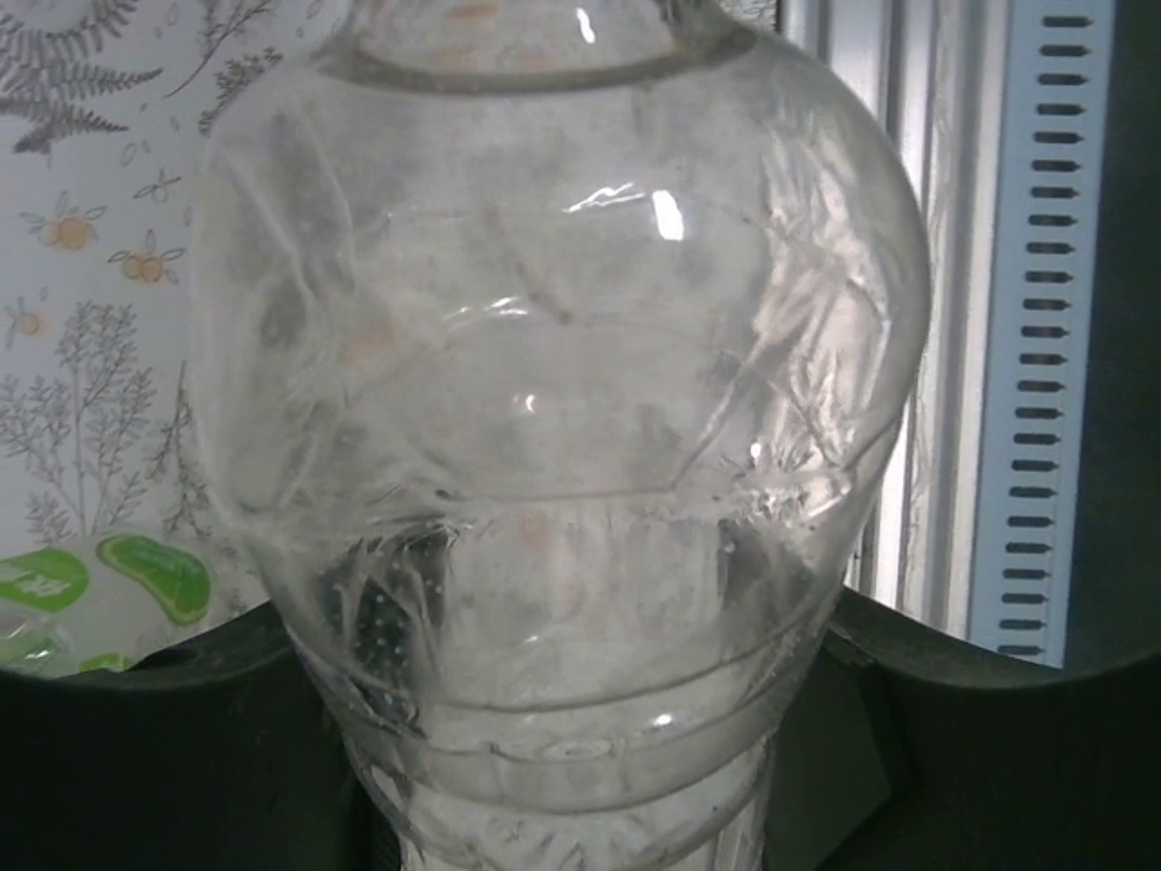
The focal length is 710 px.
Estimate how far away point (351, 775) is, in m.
0.094
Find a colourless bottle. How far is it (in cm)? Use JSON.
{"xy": [565, 418], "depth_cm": 30.7}
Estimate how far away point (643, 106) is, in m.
0.320
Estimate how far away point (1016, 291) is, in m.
0.286
